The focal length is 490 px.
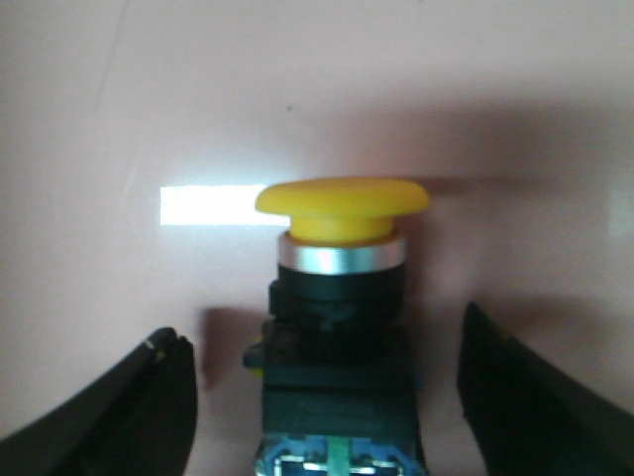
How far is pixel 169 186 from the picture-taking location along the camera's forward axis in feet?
0.46

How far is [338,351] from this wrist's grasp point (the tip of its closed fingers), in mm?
12

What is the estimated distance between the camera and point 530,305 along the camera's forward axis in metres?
0.13

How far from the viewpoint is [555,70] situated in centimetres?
12.5

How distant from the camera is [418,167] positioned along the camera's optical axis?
5.14 inches

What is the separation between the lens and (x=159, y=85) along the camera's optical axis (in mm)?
137

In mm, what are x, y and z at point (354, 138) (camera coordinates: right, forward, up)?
(11, 132, 24)

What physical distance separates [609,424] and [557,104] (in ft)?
0.27

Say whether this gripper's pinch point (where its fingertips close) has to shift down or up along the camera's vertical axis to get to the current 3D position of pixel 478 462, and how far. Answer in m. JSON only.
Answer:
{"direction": "down", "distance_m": 0.033}

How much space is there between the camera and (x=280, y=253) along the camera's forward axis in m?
0.11

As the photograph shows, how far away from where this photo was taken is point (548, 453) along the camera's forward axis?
0.08 meters

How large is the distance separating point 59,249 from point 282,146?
0.07 metres

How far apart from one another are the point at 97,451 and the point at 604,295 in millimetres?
122

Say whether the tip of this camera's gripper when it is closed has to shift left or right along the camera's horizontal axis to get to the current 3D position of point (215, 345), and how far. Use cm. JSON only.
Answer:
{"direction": "left", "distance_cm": 3.1}

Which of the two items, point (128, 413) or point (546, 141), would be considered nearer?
point (128, 413)

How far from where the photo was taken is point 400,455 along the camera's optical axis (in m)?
0.10

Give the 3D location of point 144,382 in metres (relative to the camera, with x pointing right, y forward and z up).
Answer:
(-0.032, 0.091, -0.029)

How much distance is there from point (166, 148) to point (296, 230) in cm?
5.5

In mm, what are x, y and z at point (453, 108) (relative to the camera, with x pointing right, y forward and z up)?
(36, 128, 31)

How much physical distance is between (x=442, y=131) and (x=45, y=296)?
12.3cm

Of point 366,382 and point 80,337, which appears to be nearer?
point 366,382

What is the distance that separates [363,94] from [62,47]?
8.6 cm

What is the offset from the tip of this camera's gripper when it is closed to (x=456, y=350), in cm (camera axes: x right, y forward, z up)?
(3.6, 1.6, -0.2)

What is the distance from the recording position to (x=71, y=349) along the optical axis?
0.15 meters

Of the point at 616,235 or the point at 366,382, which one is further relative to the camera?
the point at 616,235
